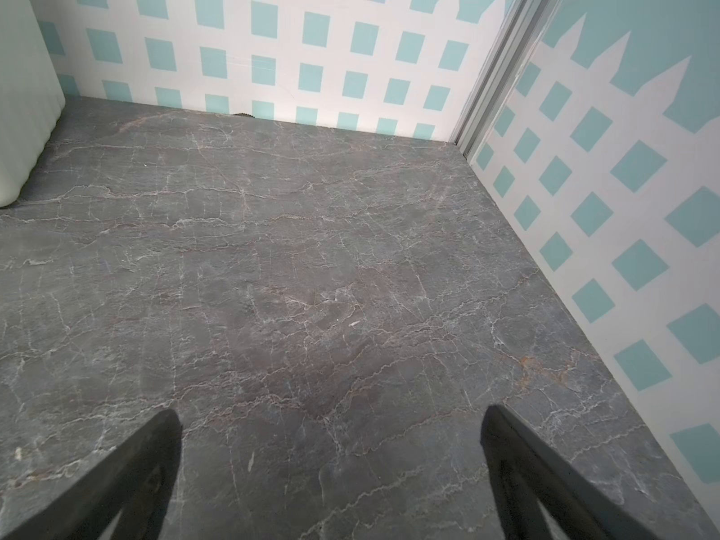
point (542, 74) distance from lens	38.6 centimeters
farther from camera (point (245, 229) vs point (179, 488))	Point (245, 229)
point (123, 188) distance from lens	24.5 centimeters
point (497, 88) depth value	44.0 centimeters
point (38, 141) depth	22.7 centimeters
measured depth of point (498, 272)	30.0 centimeters
point (245, 229) to point (498, 272) straight line	23.6 centimeters
real distance point (542, 74) to point (38, 141)	53.3 centimeters
